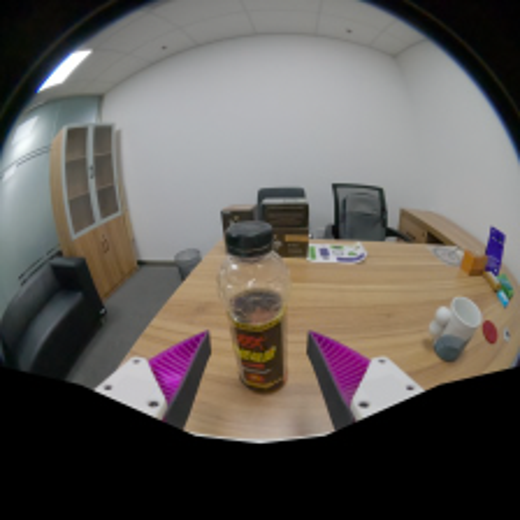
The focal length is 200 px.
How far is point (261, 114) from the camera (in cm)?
142.0
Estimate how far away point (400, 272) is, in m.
0.49
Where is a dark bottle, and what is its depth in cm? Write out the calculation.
Pixel: (254, 282)
Endpoints: (226, 306), (284, 306)
Size in pixels = 284 - 226 = 58 px
Physical size ~ 5.3 cm
Depth = focal length * physical size / size in pixels = 200 * 5.3 / 58 = 18.3 cm
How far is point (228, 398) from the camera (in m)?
0.23
